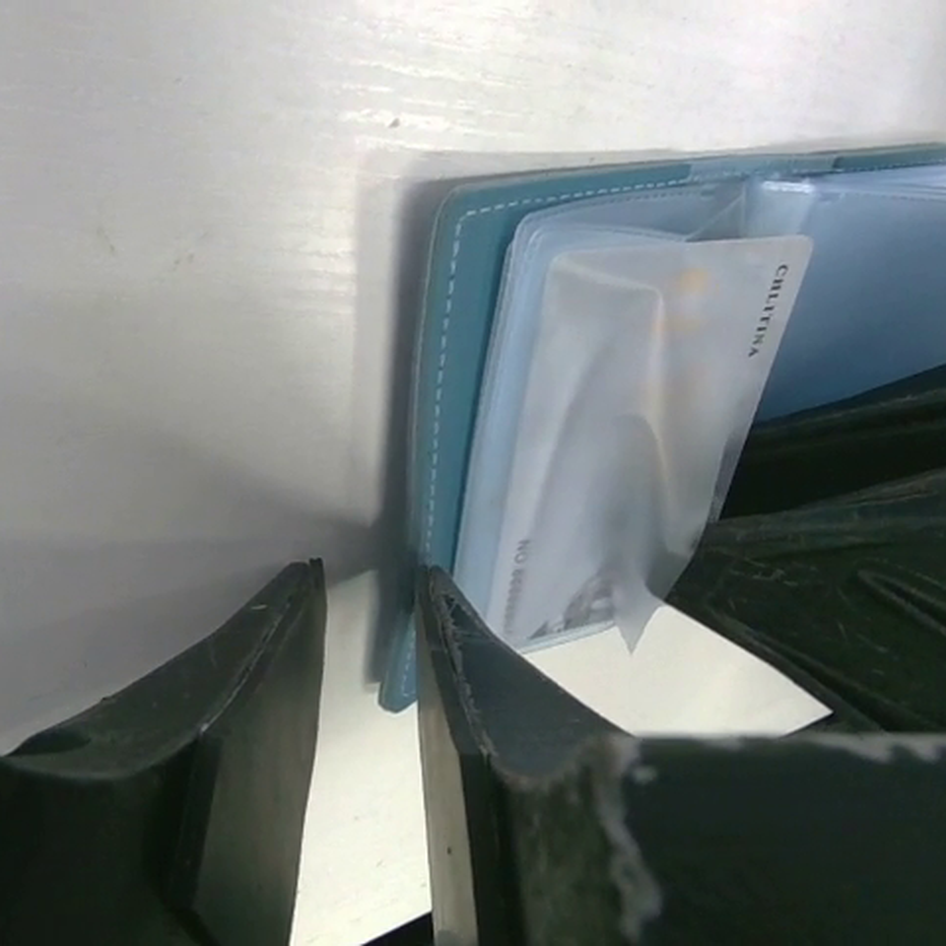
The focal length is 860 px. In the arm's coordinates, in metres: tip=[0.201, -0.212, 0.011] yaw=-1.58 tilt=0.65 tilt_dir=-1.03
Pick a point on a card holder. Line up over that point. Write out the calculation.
Card holder: pixel (446, 393)
Where the gripper would land: (350, 558)
Error right in the image: about 0.016 m
Error up in the image: about 0.030 m
Image right, in the arm's axes = (cos(yaw), sin(yaw)) = (cos(-1.58), sin(-1.58)) = (-0.009, -1.000)
Image up, in the arm's axes = (-sin(yaw), cos(yaw)) = (1.000, -0.009)
Move = error right * image right + error up * image up = 0.016 * (-0.009, -1.000) + 0.030 * (1.000, -0.009) = (0.030, -0.016) m
New position = tip + move = (0.201, -0.212) + (0.030, -0.016) = (0.231, -0.228) m
Distance to move = sqrt(0.030^2 + (-0.016)^2) = 0.034 m
Lined up before the move (within 0.02 m)? 0.034 >= 0.02, so no
